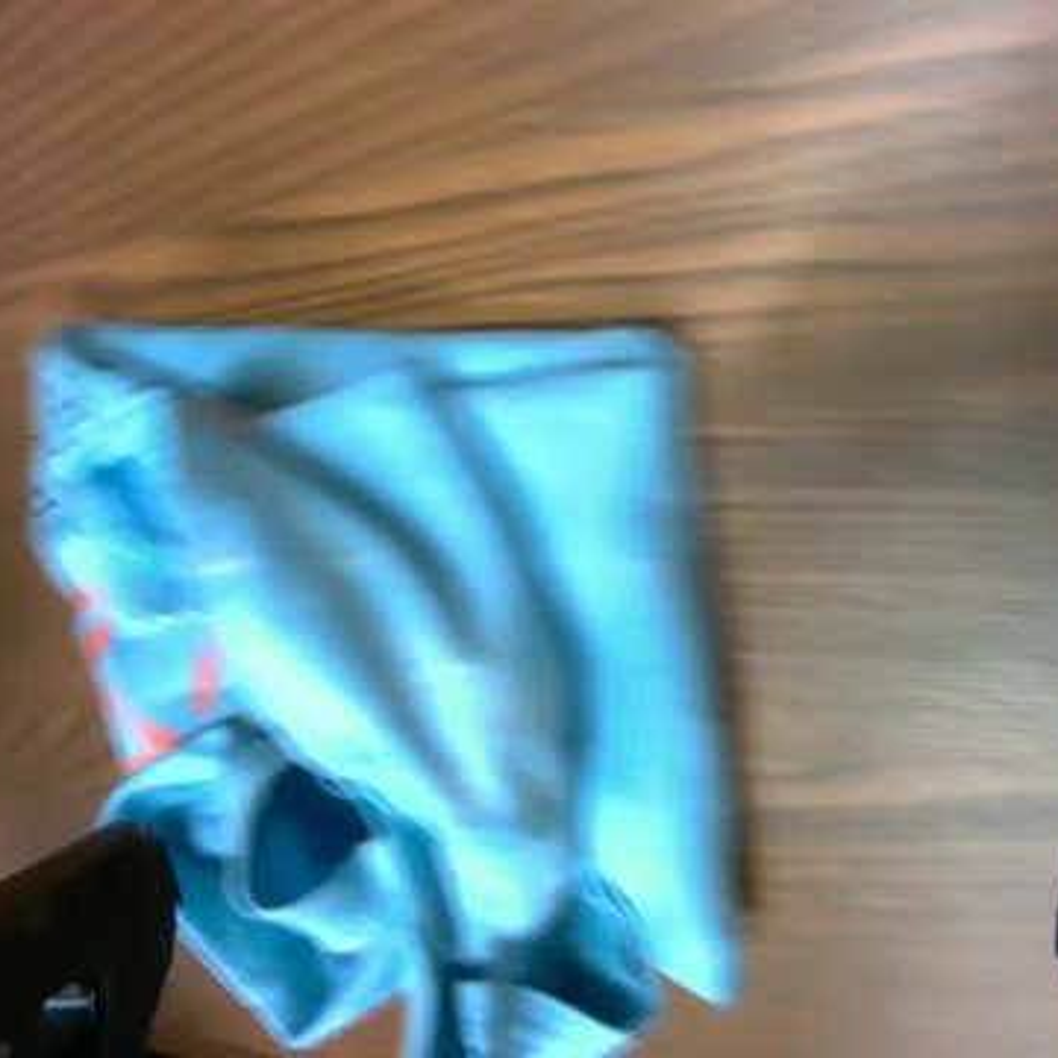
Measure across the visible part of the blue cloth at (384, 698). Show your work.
True size ~ 17.3 cm
Edges: (384, 336), (384, 997)
Size in pixels = 997 - 336 = 661 px
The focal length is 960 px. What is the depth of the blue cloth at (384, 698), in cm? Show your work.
Depth = focal length * true size / size in pixels = 960 * 17.3 / 661 = 25.1 cm
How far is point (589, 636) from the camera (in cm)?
22.8
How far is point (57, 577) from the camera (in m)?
0.347
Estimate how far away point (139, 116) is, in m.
0.251
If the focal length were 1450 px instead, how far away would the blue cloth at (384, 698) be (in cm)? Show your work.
Depth = focal length * true size / size in pixels = 1450 * 17.3 / 661 = 38.0 cm
